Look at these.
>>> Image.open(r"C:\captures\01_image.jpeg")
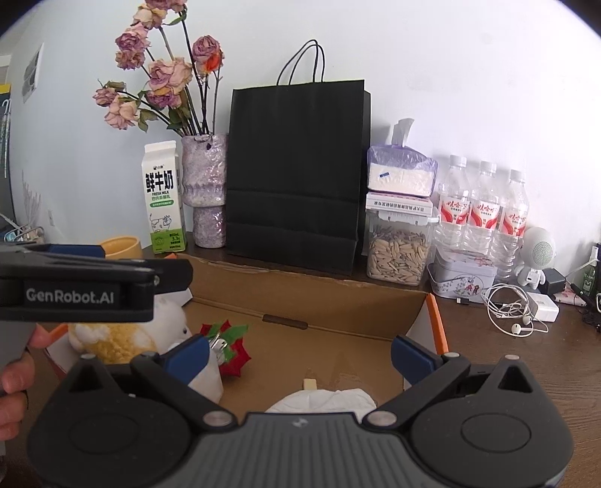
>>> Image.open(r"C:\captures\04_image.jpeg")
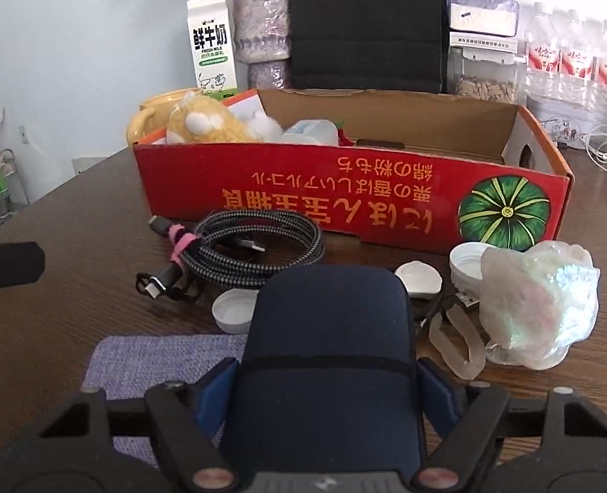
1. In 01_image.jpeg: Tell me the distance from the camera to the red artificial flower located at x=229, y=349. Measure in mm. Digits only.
248
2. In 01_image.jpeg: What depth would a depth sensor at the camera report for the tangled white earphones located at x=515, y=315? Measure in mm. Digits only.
343
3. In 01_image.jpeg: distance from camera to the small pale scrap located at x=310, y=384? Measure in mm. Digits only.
227
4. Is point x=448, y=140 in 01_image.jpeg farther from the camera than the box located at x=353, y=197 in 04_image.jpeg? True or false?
True.
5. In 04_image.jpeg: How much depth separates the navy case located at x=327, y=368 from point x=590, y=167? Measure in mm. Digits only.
281
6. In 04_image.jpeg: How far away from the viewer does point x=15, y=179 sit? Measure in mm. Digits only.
1444
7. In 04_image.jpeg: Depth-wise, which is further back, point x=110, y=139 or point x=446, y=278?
point x=110, y=139
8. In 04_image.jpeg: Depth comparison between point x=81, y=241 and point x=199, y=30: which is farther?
point x=199, y=30
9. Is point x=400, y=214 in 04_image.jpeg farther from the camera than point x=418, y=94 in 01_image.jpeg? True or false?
False.
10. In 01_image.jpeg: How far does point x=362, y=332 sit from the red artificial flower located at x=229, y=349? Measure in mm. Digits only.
158
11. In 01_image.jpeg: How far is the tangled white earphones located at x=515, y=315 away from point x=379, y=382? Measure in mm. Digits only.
276
